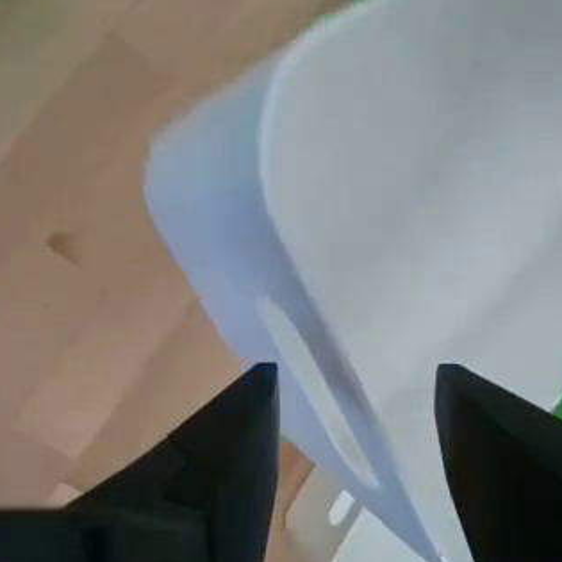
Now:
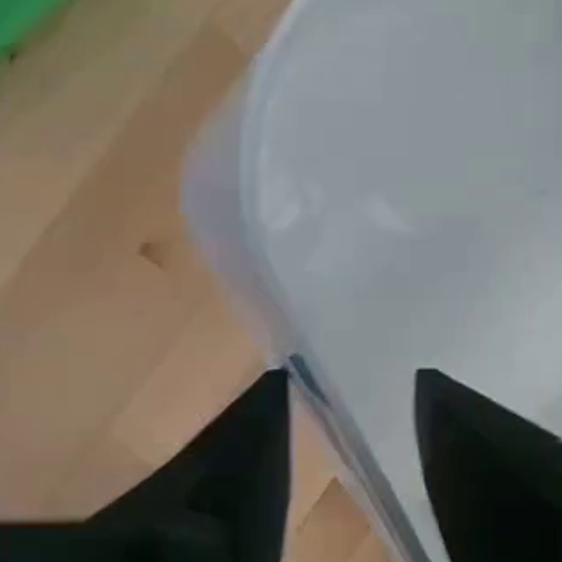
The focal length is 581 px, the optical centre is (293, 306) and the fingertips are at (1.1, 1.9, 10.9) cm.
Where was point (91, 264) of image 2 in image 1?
out of view
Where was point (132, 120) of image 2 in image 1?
[41, 118]
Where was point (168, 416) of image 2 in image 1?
[77, 406]
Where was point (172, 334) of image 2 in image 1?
[80, 325]
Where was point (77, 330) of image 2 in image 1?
out of view
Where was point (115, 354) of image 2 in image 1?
[23, 345]
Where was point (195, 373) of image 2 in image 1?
[103, 363]
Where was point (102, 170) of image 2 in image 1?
[10, 164]
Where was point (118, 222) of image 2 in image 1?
[26, 216]
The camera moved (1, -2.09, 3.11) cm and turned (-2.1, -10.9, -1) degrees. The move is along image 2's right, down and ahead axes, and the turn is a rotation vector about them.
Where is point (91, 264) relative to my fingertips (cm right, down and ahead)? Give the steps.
Match in image 1: out of view, so can't triangulate
Depth by eye: about 32.8 cm
Right of the camera = (x - centre x) * depth / focal length = (91 - 293) * 32.8 / 581 = -11.4 cm
Down from the camera = (y - centre y) * depth / focal length = (264 - 306) * 32.8 / 581 = -2.4 cm
From the fingertips = (right, down, depth) - fingertips = (-11.4, -2.4, 32.8) - (1.1, 1.9, 10.9) = (-12.5, -4.3, 21.9) cm
Between the fingers? no
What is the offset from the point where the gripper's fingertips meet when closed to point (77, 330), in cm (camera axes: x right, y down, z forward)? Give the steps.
Match in image 1: out of view, so can't triangulate
Depth by eye: about 33.0 cm
Right of the camera = (x - centre x) * depth / focal length = (77 - 293) * 33.0 / 581 = -12.3 cm
Down from the camera = (y - centre y) * depth / focal length = (330 - 306) * 33.0 / 581 = 1.4 cm
From the fingertips = (right, down, depth) - fingertips = (-12.3, 1.4, 33.0) - (1.1, 1.9, 10.9) = (-13.4, -0.5, 22.1) cm
Between the fingers? no
